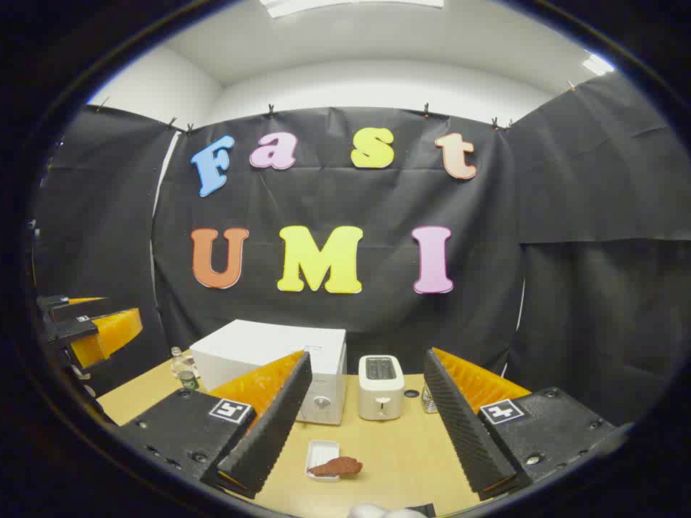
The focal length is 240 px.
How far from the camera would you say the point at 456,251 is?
852 mm

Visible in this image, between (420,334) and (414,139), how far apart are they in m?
1.026

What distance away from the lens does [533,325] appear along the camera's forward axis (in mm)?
643

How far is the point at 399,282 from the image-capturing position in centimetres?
89.4

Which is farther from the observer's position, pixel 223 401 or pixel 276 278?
pixel 276 278

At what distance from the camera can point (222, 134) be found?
0.980 m

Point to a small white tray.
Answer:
(319, 453)

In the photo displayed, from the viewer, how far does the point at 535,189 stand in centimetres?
65.5

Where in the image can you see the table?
(395, 453)

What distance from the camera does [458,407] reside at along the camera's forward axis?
0.072m

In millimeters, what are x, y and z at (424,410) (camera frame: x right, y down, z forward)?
(228, 519, 515)

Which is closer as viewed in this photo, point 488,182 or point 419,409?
point 419,409

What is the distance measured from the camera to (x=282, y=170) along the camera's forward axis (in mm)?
965

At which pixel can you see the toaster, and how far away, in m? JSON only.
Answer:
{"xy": [381, 387], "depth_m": 0.494}

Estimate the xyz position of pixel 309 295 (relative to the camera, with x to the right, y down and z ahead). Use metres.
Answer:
(-0.156, 0.175, 0.952)

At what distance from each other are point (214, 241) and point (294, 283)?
0.458 meters

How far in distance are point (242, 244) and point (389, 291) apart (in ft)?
2.192

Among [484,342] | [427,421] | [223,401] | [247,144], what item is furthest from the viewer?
[247,144]

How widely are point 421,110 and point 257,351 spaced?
1.410 meters

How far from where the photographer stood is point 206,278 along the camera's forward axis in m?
0.947
